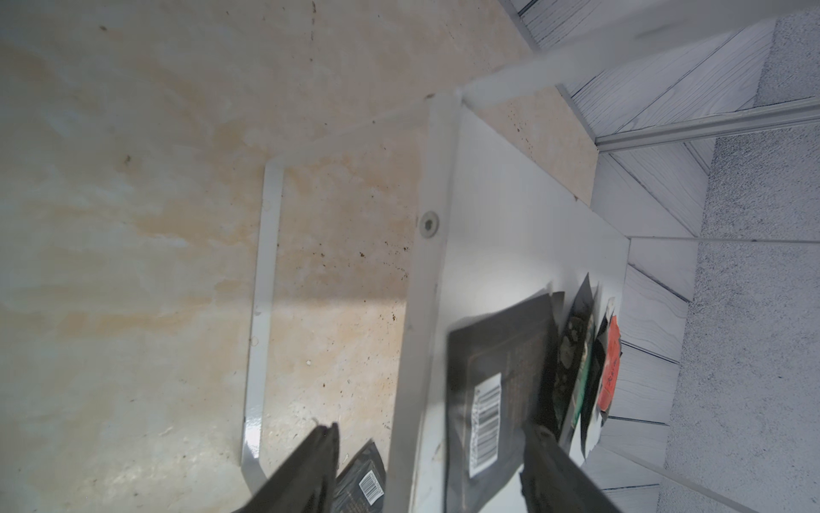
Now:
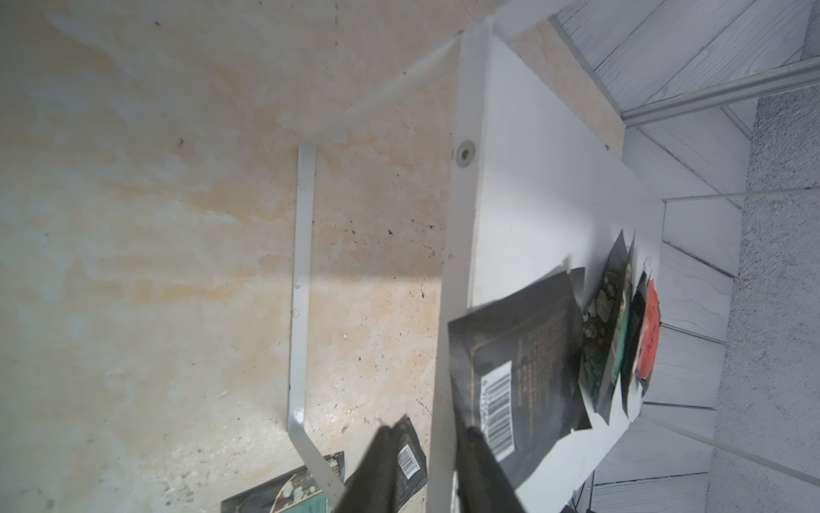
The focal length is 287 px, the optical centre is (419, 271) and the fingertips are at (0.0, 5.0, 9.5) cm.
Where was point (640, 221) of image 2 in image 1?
[604, 263]
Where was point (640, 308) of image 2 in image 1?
[600, 353]
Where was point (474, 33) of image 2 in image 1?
[444, 100]
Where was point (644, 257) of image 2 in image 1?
[607, 299]
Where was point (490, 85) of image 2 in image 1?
[457, 157]
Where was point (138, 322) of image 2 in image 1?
[66, 358]
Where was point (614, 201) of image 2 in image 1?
[580, 249]
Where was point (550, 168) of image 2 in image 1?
[517, 230]
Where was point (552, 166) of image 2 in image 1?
[518, 227]
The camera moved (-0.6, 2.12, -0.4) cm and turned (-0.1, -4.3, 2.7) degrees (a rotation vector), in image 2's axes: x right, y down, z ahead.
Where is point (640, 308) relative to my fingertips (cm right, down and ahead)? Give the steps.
Match in image 1: (600, 353)
Lens distortion: small
Corrected for the turn = (600, 353) rotated by (0.1, 4.3, -2.7) degrees = (636, 347)
Disparity in y = 347 − 308 = 39 px
Pixels from centre = 347 − 271 = 76 px
Depth = (focal length × move down − pixels from centre × move ahead) ÷ disparity = (287 × 2.12 − 76 × (-0.4)) ÷ 39 = (608.44 − (-30.4)) ÷ 39 = 638.84 ÷ 39 = 16.4 cm
Right of the camera ≈ 12.6 cm
Down from the camera ≈ 1.9 cm
Offset = (right, down, depth) − fingertips = (12.6, 1.9, 16.4) − (0.0, 5.0, 9.5) = (12.6, -3.1, 6.9) cm
Is that point where the fingertips would close? no
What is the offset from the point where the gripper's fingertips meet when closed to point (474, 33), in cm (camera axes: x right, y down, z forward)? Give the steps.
Match in image 1: (444, 100)
Lens distortion: small
Corrected for the turn = (444, 100) rotated by (0.1, 4.3, -2.7) degrees = (458, 96)
Disparity in y = 96 − 33 = 63 px
Pixels from centre = 96 − 271 = -175 px
Depth = (focal length × move down − pixels from centre × move ahead) ÷ disparity = (287 × 2.12 − (-175) × (-0.4)) ÷ 63 = (608.44 − 70) ÷ 63 = 538.44 ÷ 63 = 8.5 cm
Right of the camera ≈ 1.6 cm
Down from the camera ≈ -6.6 cm
Offset = (right, down, depth) − fingertips = (1.6, -6.6, 8.5) − (0.0, 5.0, 9.5) = (1.6, -11.6, -1.0) cm
Is that point where the fingertips would close? no
